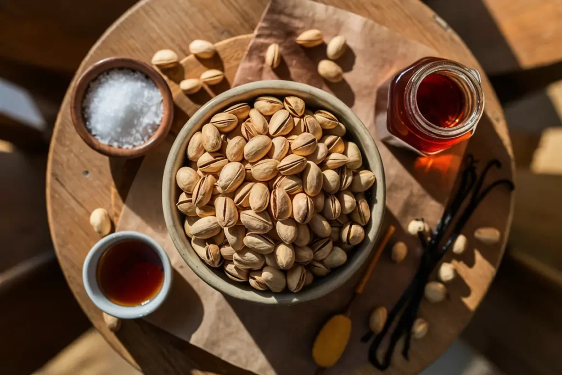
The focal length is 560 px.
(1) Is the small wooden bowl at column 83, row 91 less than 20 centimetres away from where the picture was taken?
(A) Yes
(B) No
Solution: B
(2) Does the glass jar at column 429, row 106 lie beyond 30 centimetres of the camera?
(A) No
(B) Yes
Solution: B
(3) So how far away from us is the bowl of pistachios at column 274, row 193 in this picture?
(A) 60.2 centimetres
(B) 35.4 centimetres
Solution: B
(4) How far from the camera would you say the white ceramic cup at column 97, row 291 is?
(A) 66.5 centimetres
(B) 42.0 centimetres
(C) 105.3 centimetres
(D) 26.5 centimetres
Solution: B
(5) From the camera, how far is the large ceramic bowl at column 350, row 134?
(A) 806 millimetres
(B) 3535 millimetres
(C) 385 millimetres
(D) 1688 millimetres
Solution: C
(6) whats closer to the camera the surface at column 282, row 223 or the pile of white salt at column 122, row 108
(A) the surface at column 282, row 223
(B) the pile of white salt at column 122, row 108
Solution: A
